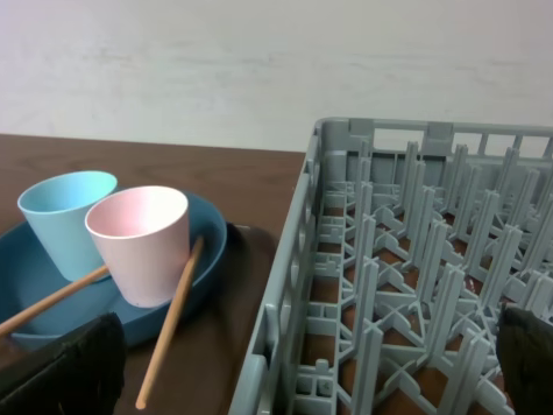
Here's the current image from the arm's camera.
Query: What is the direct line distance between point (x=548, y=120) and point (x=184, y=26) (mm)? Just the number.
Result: 554
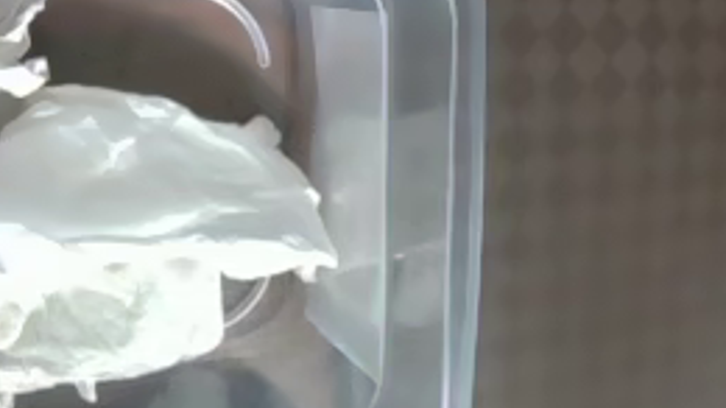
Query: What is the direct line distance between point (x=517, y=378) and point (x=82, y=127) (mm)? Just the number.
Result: 172
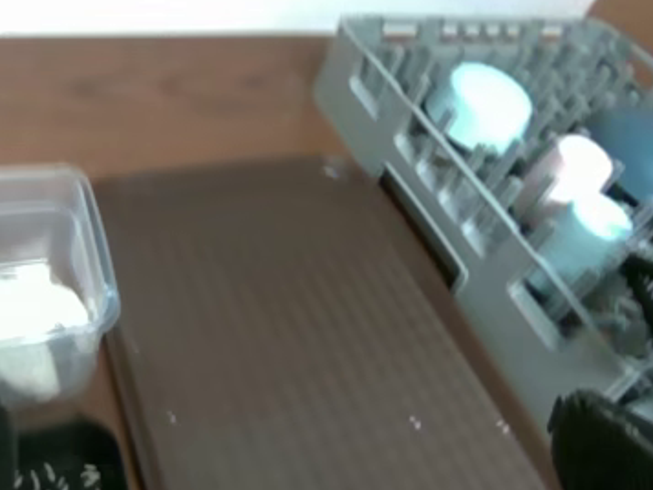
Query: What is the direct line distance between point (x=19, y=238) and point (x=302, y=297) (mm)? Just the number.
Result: 230
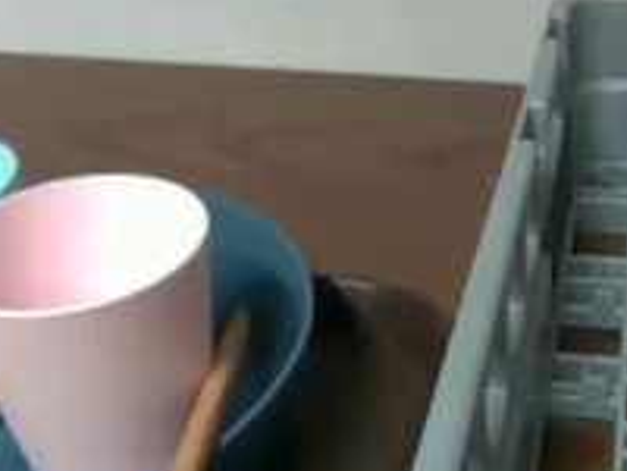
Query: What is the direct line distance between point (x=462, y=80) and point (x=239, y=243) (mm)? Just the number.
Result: 278
